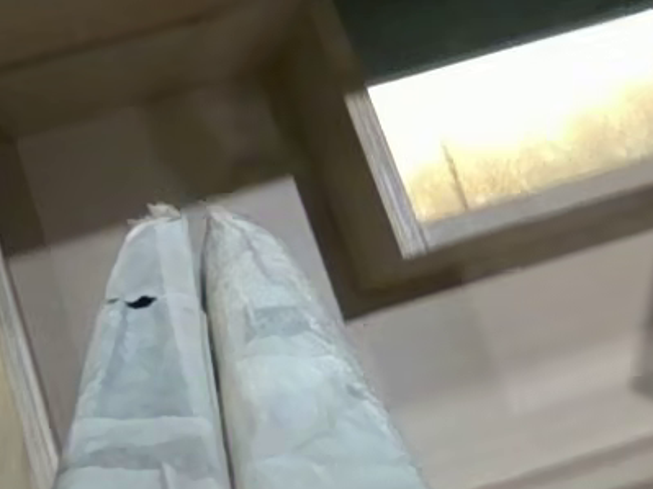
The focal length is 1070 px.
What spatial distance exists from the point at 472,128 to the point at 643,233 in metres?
0.150

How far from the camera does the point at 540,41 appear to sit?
92.1cm

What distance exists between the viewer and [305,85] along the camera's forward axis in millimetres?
784

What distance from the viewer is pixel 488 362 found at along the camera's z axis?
2.656 feet

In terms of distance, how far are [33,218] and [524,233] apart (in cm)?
34.6

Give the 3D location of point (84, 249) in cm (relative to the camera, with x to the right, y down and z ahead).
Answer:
(-17.9, 0.4, 76.1)

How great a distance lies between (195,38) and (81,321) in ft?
0.696

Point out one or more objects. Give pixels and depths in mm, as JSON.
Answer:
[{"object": "drawer", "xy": [526, 381], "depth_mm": 811}]

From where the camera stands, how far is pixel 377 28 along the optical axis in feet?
2.898

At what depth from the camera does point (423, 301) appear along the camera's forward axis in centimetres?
81.3

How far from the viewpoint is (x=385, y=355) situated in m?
0.794

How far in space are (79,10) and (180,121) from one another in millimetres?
225

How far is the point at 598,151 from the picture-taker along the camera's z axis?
90.5 cm

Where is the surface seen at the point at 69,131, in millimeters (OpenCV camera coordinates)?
(-196, -86, 787)

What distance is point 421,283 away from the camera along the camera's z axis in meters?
0.811
